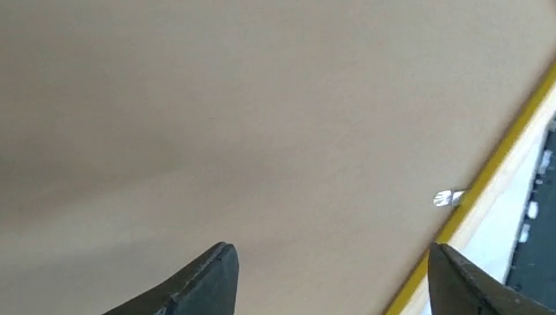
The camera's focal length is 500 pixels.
> For this image, determine the depth of the board located at (180, 88). Give it in cm. Roughly is fine.
18
> Depth check: which is nearer the camera, the point at (120, 85) or the point at (553, 130)?
point at (120, 85)
> In this picture, how far from the camera is the point at (335, 299), in cm? Roughly is fine.
24
